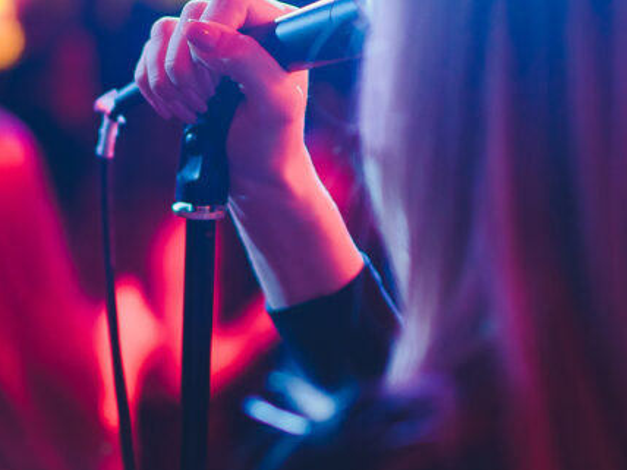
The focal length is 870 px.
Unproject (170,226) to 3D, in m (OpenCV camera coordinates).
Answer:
(-0.47, -0.03, 2.83)

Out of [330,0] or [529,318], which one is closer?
[529,318]

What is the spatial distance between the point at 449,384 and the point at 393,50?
0.19 metres

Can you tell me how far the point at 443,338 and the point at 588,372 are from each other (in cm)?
7

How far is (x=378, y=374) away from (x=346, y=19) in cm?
36

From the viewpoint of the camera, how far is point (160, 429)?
277 centimetres

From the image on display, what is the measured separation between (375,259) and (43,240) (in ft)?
6.11

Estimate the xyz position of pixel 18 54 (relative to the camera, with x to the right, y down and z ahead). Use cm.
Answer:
(-99, -61, 286)

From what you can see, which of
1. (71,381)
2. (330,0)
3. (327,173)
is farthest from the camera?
(71,381)

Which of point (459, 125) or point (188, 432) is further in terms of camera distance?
point (188, 432)

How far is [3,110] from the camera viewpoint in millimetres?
2804

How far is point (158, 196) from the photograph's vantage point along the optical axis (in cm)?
281

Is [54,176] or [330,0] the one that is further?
[54,176]

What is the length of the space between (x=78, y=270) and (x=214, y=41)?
227 cm

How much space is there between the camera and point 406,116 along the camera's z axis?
490mm

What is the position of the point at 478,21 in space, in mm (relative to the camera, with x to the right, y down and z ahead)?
(84, -111, 473)

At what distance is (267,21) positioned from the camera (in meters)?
0.78

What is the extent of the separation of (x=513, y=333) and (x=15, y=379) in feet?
8.17

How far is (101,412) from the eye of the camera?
2822 millimetres

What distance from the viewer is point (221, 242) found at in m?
2.59

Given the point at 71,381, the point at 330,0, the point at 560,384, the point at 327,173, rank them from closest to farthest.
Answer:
the point at 560,384 → the point at 330,0 → the point at 327,173 → the point at 71,381

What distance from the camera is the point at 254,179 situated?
2.72 feet

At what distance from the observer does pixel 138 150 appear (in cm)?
276
